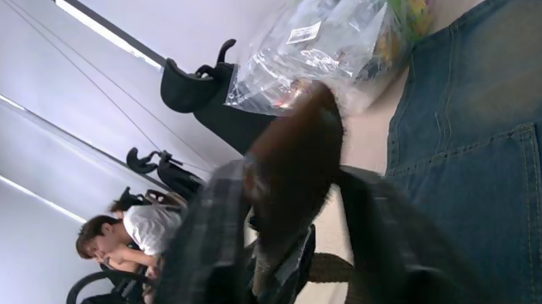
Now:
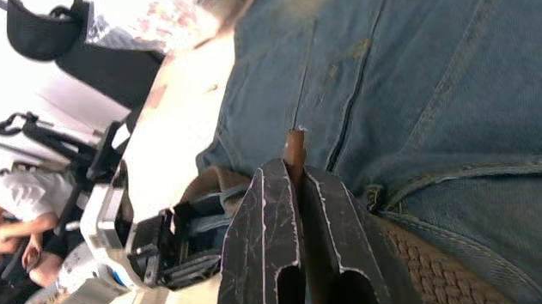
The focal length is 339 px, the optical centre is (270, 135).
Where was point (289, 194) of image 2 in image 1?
on the gripper
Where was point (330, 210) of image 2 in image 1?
on the gripper
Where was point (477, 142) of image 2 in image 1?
out of view
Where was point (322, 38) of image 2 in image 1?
out of view
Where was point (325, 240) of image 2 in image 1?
on the gripper
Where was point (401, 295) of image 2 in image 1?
on the gripper
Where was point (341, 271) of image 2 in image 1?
on the gripper
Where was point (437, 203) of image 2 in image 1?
out of view
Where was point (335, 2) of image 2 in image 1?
out of view
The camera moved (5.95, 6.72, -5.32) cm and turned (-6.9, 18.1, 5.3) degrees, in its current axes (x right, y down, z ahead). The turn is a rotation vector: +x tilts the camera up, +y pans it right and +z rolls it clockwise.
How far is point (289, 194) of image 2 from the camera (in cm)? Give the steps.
Match in image 1: it moves with the camera, so can't triangulate
Estimated depth ≈ 7.4 cm
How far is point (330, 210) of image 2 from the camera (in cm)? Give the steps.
Match in image 1: it moves with the camera, so can't triangulate
Estimated depth ≈ 7.0 cm
